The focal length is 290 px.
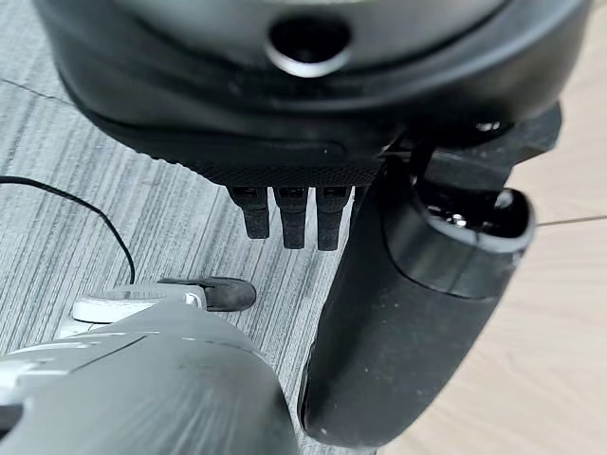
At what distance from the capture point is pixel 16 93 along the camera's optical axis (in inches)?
17.93

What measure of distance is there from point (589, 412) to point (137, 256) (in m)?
0.662

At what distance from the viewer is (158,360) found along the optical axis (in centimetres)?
10.6

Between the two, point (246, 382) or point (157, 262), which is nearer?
point (246, 382)

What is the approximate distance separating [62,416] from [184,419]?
3.0 cm

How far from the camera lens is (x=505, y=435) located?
0.375 meters

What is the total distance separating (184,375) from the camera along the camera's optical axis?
0.100 metres

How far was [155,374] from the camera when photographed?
0.317ft

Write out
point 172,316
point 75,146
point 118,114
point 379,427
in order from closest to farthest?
point 118,114
point 379,427
point 172,316
point 75,146

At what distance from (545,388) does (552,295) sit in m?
0.117

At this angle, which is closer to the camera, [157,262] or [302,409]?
[302,409]

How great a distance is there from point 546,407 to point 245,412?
1.351 feet

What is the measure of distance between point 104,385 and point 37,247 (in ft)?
1.795

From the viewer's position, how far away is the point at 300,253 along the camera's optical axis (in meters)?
0.602

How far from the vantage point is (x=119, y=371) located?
0.094m

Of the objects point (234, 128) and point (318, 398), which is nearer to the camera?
point (234, 128)

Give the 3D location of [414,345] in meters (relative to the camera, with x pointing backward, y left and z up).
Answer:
(-0.063, -0.021, -0.023)

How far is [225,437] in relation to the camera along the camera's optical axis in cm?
8.5

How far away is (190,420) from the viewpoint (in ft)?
0.278

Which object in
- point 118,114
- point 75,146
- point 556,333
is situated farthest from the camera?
point 75,146

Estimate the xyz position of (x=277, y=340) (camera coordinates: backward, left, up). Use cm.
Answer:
(-58.7, 8.0, -20.7)

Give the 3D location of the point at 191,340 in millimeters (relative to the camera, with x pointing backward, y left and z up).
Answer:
(-128, 56, -45)

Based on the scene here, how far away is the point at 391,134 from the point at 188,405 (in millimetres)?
96
